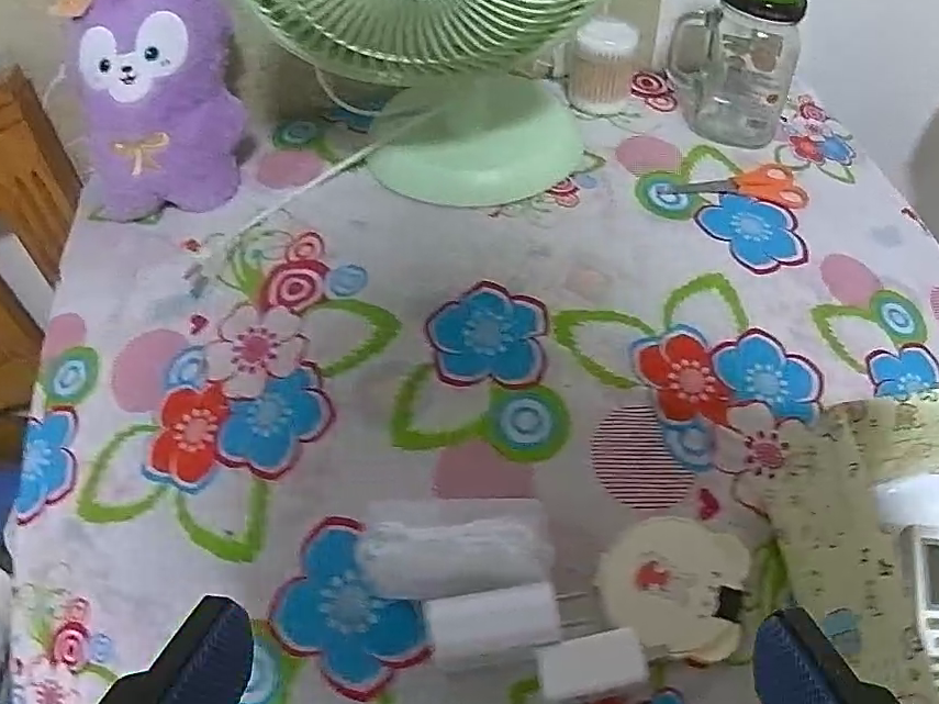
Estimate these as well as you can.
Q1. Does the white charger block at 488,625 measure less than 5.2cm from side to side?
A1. yes

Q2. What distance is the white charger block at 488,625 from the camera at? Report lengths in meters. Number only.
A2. 0.280

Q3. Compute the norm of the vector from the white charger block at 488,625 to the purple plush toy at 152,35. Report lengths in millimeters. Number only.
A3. 449

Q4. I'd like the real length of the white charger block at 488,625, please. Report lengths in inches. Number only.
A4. 2.2

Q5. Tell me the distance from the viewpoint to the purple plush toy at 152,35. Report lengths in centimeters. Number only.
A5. 38.1

